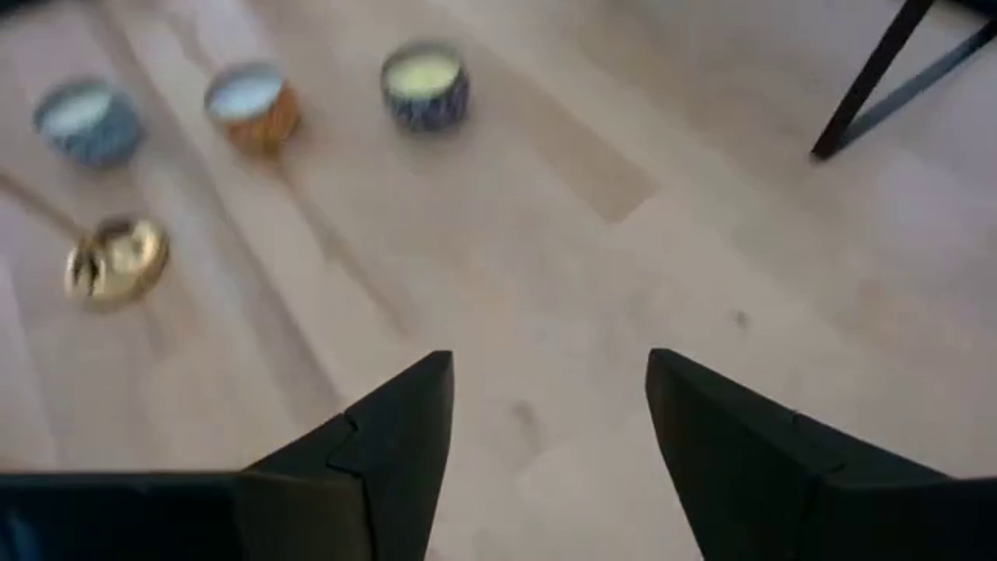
Operator: Suppose a check flags an error unless the patterned round tin candle located at x=88, y=123 sits left of the gripper from the camera's view. Would the check pass?
Robot: Yes
Operator: Would lifting the patterned round tin candle located at x=88, y=123 straight up in the picture leave it on the right side of the image?
Robot: No
Operator: Would the patterned bowl located at x=251, y=100 mostly fit inside a crop of the image's right half?
Robot: No
